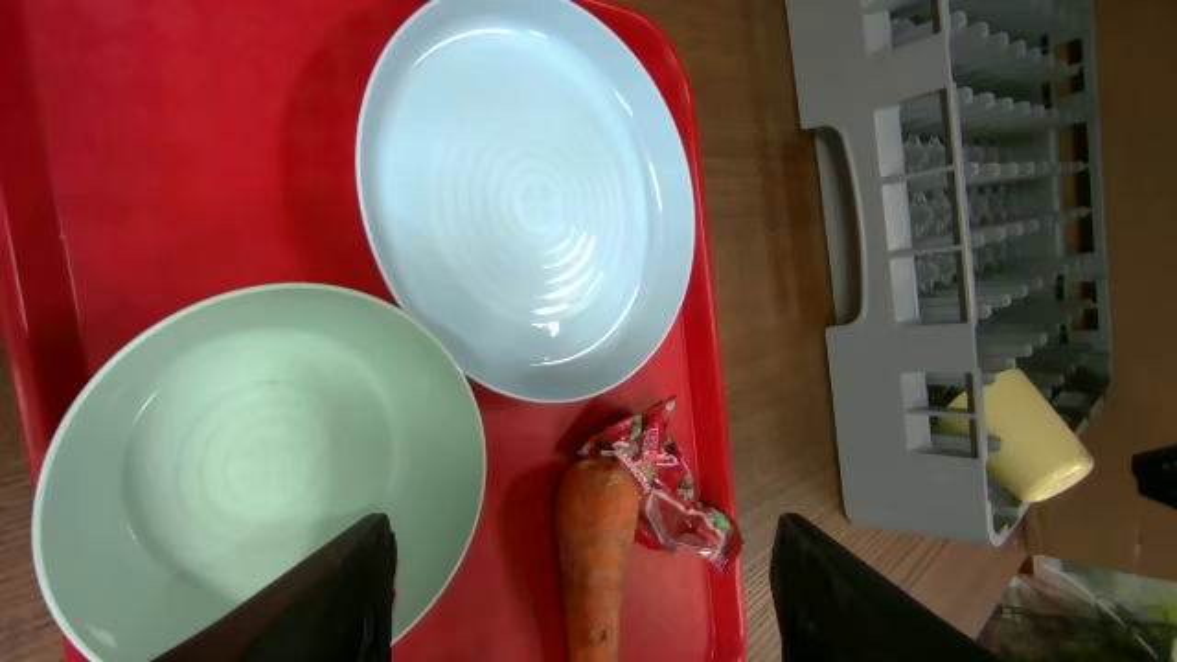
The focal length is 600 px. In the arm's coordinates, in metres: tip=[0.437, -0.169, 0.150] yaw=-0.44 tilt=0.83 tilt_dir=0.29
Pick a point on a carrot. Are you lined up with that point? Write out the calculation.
Carrot: pixel (598, 488)
Where the gripper would land if lowered vertically: (316, 443)
Gap right in the picture ≈ 0.114 m
Gap up in the picture ≈ -0.026 m
Picture right, in the arm's axes = (cos(yaw), sin(yaw)) = (cos(-0.44), sin(-0.44)) = (0.905, -0.426)
Picture up, in the arm's axes = (-sin(yaw), cos(yaw)) = (0.426, 0.905)
Move = gap right * picture right + gap up * picture up = 0.114 * (0.905, -0.426) + (-0.026) * (0.426, 0.905) = (0.092, -0.072) m
Goal = tip + move = (0.437, -0.169) + (0.092, -0.072) = (0.529, -0.241) m
Length of the move = sqrt(0.092^2 + (-0.072)^2) = 0.117 m
Lined up (within 0.02 m)? 0.117 >= 0.02, so no
